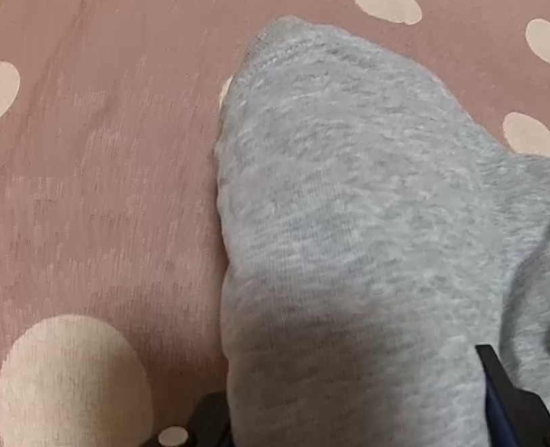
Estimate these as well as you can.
Operator: Say the depth of the spot at (38, 185). Give it in millimeters.
Robot: 174 mm
Operator: Find which of the spotted bedspread at (36, 188) and the grey sweatshirt at (374, 242) lies farther from the camera.
Robot: The spotted bedspread
Operator: For this image, determine the depth of the spot at (41, 236). Give it in millimeters.
Robot: 162 mm
Operator: Is the spot at (538, 218) more distant from the camera than 200 mm?
Robot: No
Operator: I wonder if the spot at (70, 21) is further away from the camera than the spot at (377, 132).
Robot: Yes
Operator: If I'm looking through this camera, how far away is the spot at (232, 301)? Give it in millimeters.
Robot: 100 mm
